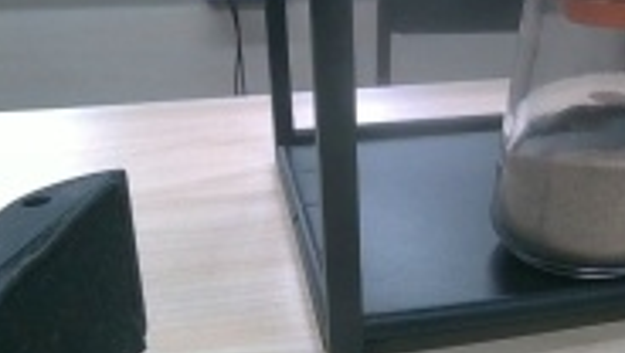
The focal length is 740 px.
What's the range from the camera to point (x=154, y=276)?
366 millimetres
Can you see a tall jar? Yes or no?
yes
